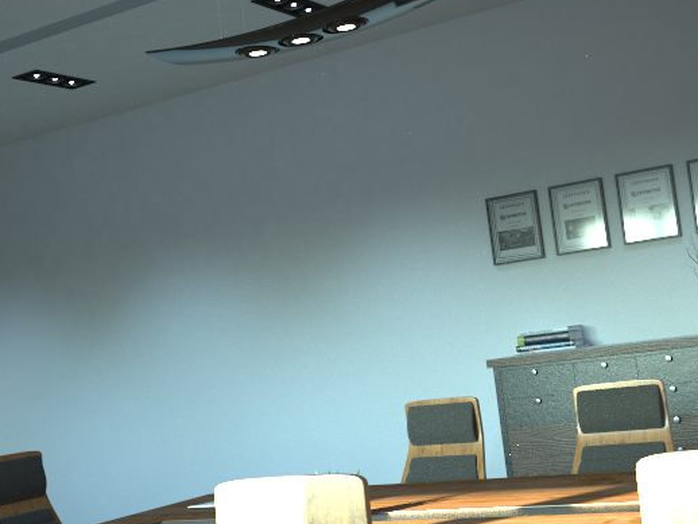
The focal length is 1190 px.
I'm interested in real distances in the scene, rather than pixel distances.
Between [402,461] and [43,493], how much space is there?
4.16 m

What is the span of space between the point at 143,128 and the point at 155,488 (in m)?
3.10

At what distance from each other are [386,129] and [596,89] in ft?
5.36

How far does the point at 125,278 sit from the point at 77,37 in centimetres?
286

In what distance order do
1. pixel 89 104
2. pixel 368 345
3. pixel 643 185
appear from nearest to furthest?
pixel 643 185 < pixel 368 345 < pixel 89 104

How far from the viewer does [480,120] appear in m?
8.70

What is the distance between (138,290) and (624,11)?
15.3 ft

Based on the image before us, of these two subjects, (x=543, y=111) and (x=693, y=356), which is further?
(x=543, y=111)

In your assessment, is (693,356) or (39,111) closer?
(693,356)

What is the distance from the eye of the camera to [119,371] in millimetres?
10380

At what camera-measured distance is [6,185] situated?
36.3 feet

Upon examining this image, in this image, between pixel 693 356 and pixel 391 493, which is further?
pixel 693 356

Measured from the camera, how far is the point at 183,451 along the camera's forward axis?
1002cm

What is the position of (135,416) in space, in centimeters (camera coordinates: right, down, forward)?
(-186, 135, 1029)

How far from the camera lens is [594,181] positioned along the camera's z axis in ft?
27.1

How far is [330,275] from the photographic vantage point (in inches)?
367

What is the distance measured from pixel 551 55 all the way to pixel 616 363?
90.7 inches

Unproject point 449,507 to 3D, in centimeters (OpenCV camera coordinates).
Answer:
(35, 87, 421)

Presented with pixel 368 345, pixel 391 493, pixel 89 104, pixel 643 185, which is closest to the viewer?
pixel 391 493

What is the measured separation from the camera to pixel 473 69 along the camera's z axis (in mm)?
8727

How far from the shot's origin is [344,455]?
9244 mm

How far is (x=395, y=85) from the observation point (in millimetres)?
9045

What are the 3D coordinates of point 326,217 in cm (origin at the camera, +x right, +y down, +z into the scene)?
(-18, -35, 934)
